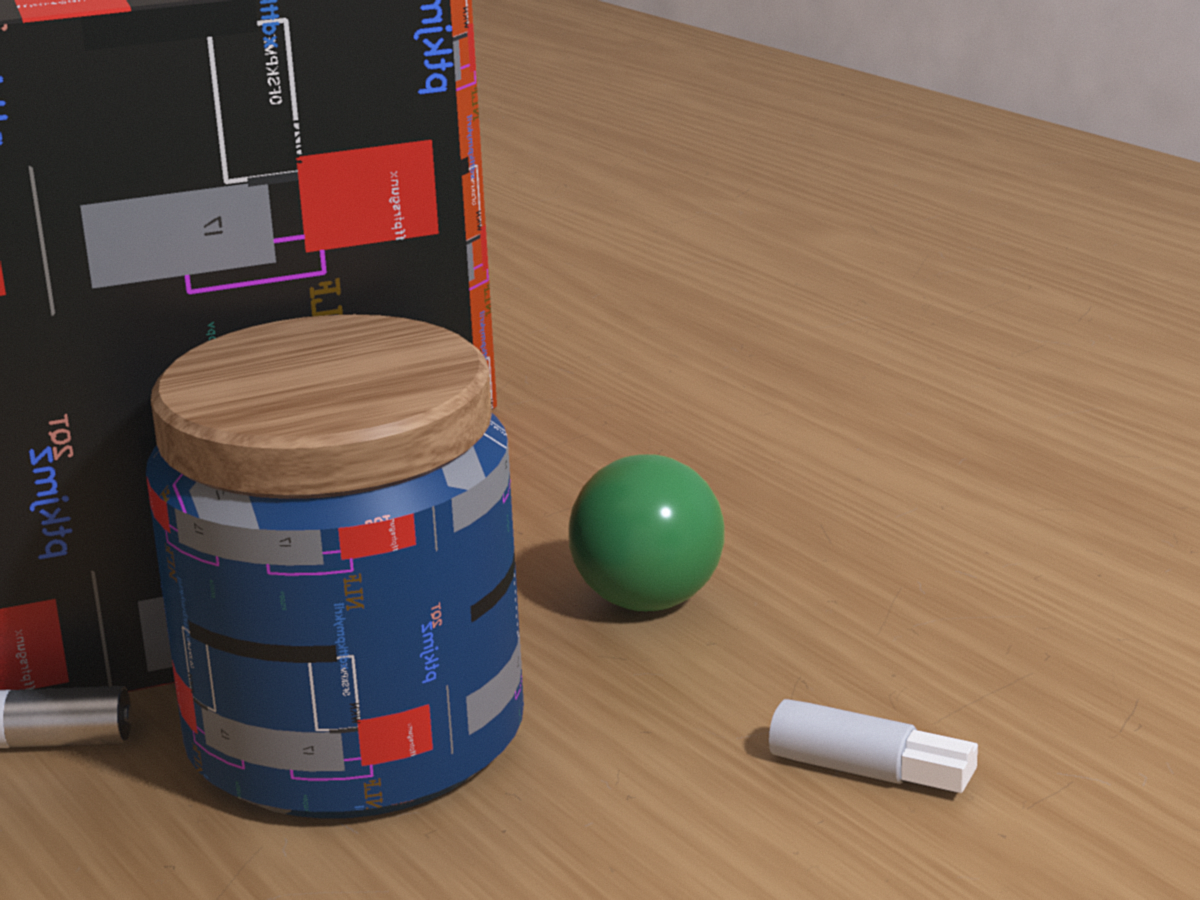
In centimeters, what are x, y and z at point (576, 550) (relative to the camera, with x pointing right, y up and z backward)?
(-0.6, -2.7, -56.9)

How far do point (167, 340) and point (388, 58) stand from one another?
3.45 inches

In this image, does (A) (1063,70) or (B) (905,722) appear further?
(A) (1063,70)

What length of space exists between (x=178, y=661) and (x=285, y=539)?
57mm

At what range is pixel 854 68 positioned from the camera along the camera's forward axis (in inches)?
43.76

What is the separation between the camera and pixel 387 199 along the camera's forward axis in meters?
0.522

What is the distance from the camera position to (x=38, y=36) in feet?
1.575

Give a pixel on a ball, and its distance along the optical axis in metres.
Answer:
(646, 532), 0.556 metres

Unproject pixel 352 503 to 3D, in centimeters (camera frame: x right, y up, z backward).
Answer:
(-5.4, -1.2, -46.0)

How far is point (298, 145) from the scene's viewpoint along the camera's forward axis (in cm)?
50.9

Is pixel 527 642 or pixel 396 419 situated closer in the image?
pixel 396 419

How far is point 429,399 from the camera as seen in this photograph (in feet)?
1.539

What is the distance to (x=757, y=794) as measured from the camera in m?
0.497

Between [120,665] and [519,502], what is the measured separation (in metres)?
0.147

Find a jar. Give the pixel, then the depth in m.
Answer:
(337, 563), 0.461 m

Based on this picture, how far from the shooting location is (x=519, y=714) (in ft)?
1.696

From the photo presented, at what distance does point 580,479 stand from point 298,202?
0.574 ft

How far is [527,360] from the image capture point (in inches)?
29.66
